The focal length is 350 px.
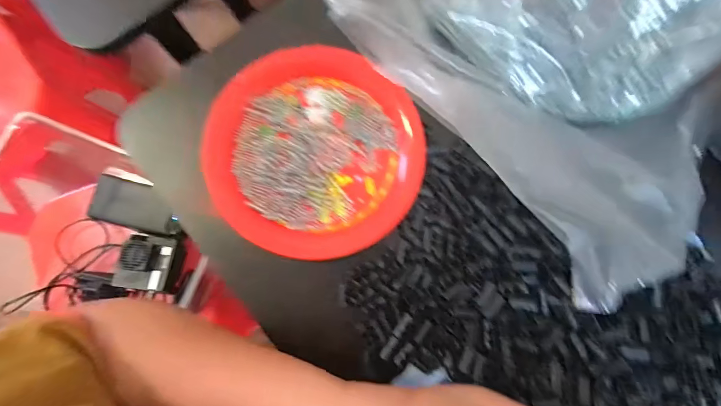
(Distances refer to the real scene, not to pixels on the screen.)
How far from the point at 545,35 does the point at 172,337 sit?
1.140ft

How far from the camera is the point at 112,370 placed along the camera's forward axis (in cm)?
19.9

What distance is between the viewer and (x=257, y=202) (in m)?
0.271

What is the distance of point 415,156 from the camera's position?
278 mm

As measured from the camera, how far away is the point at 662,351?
238 mm

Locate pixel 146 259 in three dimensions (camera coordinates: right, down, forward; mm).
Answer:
(-298, 78, 487)

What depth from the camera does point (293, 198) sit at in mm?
275

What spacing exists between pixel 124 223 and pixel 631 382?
67.2 centimetres

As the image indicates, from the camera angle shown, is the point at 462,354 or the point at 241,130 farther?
the point at 241,130

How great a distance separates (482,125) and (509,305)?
0.124 metres

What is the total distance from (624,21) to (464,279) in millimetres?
221

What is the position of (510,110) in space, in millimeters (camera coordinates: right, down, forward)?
(104, -64, 242)

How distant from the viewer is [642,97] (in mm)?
263

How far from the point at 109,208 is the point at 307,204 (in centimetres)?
45.7

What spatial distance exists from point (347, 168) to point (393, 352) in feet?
0.471

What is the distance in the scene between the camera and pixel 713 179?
0.290 metres

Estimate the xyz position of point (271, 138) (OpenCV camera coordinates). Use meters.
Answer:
(-0.072, -0.052, 0.284)

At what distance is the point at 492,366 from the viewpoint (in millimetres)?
238

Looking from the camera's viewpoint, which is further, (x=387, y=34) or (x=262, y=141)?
(x=262, y=141)

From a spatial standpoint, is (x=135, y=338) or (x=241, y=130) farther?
(x=241, y=130)

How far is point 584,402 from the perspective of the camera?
236 mm
